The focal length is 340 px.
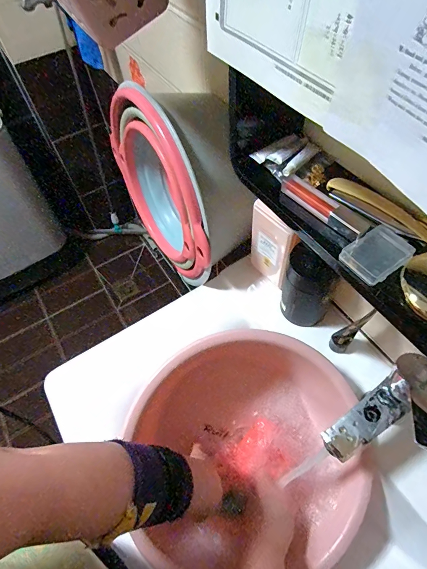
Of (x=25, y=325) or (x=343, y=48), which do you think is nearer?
(x=343, y=48)

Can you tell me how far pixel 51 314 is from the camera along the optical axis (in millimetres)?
1746

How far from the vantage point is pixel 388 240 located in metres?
0.340

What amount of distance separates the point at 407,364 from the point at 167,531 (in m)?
0.382

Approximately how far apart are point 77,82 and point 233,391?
1.321 m

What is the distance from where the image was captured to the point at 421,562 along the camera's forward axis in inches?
19.83

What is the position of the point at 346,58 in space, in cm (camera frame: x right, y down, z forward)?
(7.8, -13.3, 19.8)

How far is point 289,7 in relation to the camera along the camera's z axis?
21.5cm

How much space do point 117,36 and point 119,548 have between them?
2.037ft

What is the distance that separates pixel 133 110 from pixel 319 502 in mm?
710

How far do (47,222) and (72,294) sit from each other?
0.395 m

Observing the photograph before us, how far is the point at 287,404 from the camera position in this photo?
58.8cm

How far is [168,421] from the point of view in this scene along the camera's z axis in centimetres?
56.5

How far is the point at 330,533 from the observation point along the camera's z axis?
47.5 cm

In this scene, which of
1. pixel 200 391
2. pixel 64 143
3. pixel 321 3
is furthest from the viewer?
pixel 64 143

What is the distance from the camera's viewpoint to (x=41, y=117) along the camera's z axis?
137.3 centimetres

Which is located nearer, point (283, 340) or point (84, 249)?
point (283, 340)

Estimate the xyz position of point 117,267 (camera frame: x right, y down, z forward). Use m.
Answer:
(-0.537, -0.097, 1.867)

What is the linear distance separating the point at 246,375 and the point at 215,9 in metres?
0.515

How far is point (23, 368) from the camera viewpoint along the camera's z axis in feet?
5.601

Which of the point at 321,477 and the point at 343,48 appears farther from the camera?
the point at 321,477

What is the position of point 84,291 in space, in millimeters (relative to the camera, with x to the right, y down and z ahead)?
(-692, 35, 1796)

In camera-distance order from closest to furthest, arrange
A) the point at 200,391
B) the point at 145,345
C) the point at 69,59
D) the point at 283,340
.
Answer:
the point at 283,340 < the point at 200,391 < the point at 145,345 < the point at 69,59
